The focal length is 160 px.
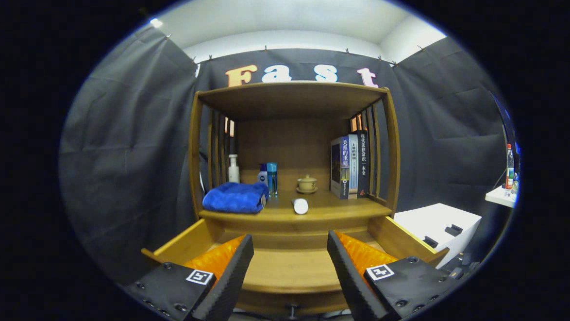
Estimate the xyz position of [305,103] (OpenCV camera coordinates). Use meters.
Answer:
(0.074, -0.249, 0.563)

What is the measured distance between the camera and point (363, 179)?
0.520 m

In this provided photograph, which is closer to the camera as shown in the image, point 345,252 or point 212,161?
point 345,252

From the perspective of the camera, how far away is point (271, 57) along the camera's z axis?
129.8 cm

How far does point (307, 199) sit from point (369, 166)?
26.5cm

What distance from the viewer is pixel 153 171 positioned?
0.731 metres

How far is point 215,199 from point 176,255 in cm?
21.9

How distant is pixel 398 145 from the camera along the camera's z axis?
1.174 feet

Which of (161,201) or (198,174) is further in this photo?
(161,201)

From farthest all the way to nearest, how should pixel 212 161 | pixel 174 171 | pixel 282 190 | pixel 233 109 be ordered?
pixel 174 171
pixel 282 190
pixel 233 109
pixel 212 161

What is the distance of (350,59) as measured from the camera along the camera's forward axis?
1319mm

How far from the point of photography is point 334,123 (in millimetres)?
741

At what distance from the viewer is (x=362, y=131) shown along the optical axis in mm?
532

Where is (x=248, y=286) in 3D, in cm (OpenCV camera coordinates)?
(-8.2, 30.6, 22.9)

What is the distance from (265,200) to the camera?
50.2cm

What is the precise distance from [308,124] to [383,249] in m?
0.669

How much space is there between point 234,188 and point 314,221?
11.45 inches
